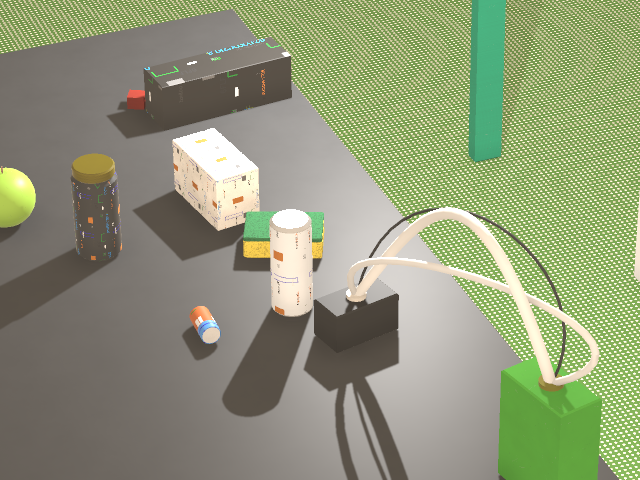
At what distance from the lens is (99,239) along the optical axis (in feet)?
10.445

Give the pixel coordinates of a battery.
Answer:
[205,325]

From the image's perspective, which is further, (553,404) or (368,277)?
(368,277)

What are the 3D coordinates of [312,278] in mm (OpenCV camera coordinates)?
(-10, 49, 3084)

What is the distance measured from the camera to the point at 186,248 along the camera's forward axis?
127.27 inches

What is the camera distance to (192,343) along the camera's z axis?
3.046 meters

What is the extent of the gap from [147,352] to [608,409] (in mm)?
1581

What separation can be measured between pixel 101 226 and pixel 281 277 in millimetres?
272

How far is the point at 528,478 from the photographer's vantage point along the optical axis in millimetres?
2758

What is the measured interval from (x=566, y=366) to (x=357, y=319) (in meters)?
1.579

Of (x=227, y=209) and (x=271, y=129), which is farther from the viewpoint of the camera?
(x=271, y=129)

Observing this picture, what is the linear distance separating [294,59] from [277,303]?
2.531 meters

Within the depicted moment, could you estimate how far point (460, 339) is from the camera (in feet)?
9.992

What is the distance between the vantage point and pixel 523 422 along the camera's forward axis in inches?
107.44

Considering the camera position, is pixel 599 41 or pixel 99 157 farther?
pixel 599 41

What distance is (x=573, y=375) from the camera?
8.760 feet

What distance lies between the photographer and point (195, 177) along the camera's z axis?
3.283 m

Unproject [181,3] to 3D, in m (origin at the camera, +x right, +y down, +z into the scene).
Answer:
(-0.332, -0.568, 5.814)
